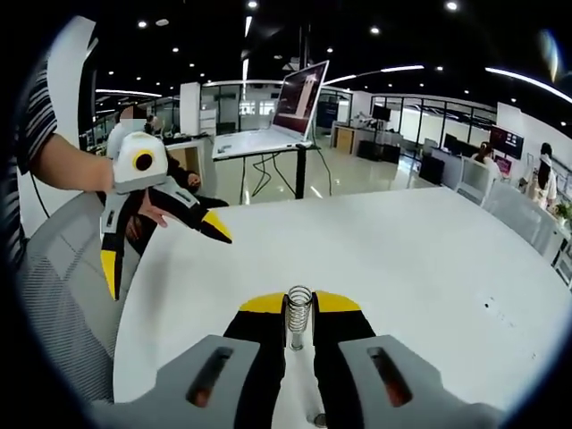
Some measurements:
estimated depth of the spring at x=298, y=315: 4.6 in
sensor-to-surface at x=447, y=199 distance: 23.7 in
the surface at x=166, y=90 z-depth: 147.0 in
closer to camera (the surface at x=409, y=74 vs the surface at x=353, y=255): the surface at x=353, y=255
